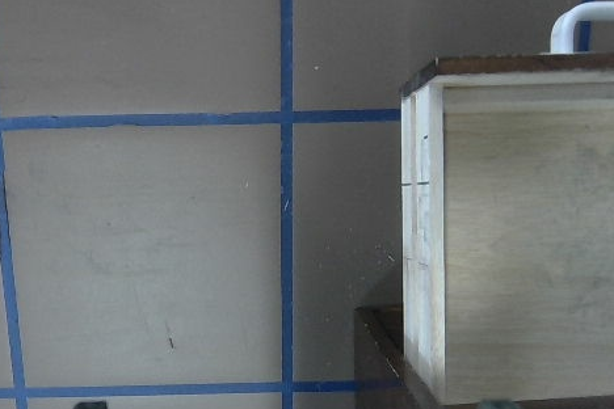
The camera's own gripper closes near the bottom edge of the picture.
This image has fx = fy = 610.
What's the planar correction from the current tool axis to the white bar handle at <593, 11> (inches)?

To line the gripper up with the white bar handle at <593, 11> in its own frame, it should move 7.1 in right and 5.4 in up.

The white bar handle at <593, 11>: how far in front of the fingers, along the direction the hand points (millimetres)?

Approximately 229 mm.

